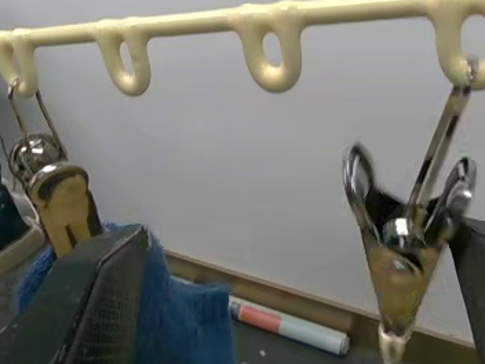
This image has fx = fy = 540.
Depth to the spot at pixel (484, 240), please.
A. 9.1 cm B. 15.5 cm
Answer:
A.
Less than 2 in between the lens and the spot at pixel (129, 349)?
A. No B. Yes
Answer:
A.
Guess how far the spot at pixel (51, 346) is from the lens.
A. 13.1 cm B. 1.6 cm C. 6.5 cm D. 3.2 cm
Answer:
C.
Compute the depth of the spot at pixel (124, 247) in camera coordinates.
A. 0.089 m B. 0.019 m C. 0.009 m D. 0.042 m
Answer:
A.
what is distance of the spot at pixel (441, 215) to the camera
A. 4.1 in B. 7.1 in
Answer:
A.
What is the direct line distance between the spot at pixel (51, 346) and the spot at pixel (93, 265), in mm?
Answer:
16 mm.
